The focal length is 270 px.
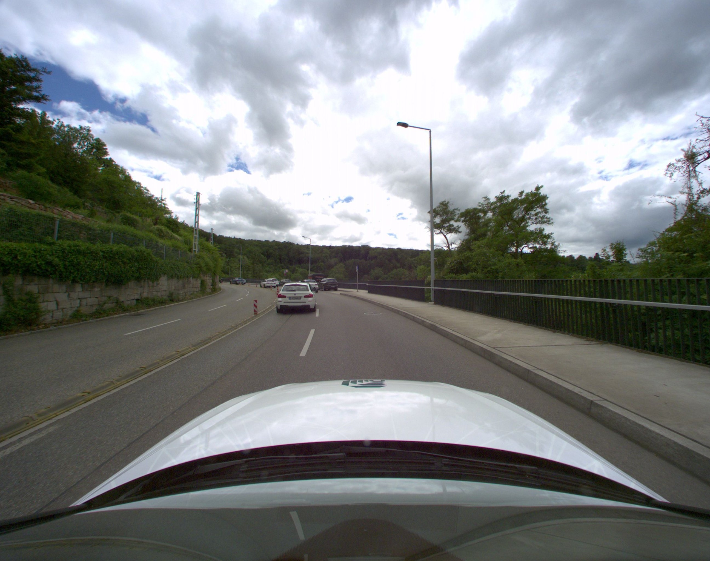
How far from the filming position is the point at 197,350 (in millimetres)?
6122

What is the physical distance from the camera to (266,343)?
22.0 feet

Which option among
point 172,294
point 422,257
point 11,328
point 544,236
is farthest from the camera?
point 422,257

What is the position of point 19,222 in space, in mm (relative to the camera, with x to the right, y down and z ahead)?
(-11393, -1857, 8878)

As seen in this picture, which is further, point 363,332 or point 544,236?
point 544,236

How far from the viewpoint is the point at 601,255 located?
884 cm

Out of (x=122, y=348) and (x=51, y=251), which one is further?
(x=51, y=251)

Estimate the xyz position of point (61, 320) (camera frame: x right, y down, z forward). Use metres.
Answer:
(-10.94, 1.50, 9.75)

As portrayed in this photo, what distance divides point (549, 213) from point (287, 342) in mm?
17031

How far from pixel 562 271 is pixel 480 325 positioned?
11416 mm

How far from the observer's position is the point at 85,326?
972 centimetres

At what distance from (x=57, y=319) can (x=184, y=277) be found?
9995 mm

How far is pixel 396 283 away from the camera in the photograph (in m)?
20.9

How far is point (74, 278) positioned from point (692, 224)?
1863 centimetres

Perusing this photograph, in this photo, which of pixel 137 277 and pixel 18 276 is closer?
pixel 18 276

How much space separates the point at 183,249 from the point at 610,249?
82.1 feet

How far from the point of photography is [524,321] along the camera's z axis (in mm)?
7884

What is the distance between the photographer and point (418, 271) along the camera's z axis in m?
30.9

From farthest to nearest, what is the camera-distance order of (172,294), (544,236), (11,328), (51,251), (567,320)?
(172,294) → (544,236) → (51,251) → (11,328) → (567,320)

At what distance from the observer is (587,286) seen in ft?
19.2

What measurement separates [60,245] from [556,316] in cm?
1611

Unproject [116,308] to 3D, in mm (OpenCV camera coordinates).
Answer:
(-11240, 1364, 12275)

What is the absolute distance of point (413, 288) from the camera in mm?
17438
